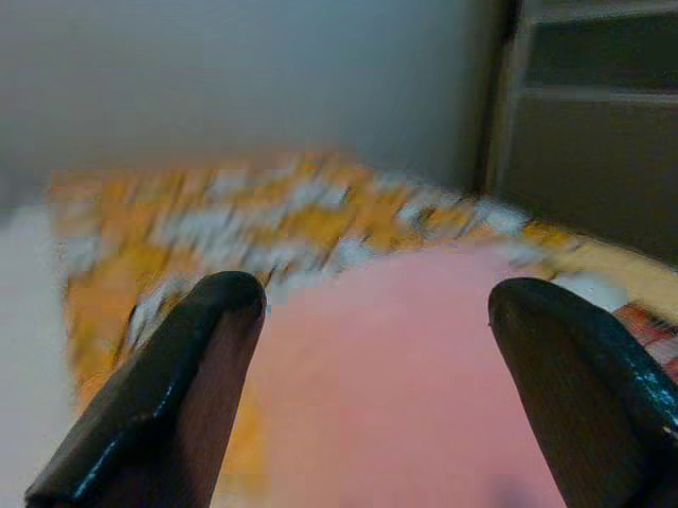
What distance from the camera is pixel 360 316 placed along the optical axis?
30.7 cm

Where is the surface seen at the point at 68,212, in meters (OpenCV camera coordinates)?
(-0.522, -0.078, 0.817)

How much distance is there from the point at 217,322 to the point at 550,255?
69.3 centimetres

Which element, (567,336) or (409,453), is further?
(409,453)

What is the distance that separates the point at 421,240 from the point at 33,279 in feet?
1.96

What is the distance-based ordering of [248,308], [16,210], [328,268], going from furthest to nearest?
1. [16,210]
2. [328,268]
3. [248,308]

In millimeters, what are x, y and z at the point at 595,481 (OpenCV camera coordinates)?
(39, 35, 66)

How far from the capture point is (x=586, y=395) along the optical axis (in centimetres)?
6.9

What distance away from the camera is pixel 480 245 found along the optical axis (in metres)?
0.72

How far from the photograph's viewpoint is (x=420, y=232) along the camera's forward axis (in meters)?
0.77

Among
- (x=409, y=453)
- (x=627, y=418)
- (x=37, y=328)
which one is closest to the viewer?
(x=627, y=418)

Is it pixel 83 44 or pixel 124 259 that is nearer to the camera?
pixel 124 259

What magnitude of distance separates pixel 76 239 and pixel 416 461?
0.72m

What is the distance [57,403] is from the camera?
1.381ft

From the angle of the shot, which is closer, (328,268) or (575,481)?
(575,481)

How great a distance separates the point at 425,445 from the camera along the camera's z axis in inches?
8.54

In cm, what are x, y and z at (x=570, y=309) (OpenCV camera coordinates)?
(4.3, 1.1, 8.0)

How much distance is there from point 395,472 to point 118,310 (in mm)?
452

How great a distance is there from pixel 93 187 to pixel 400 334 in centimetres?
86.9

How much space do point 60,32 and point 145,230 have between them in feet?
1.51

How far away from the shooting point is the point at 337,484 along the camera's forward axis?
0.23m

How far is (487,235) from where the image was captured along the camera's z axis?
2.472 ft

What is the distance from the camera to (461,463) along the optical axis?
203mm
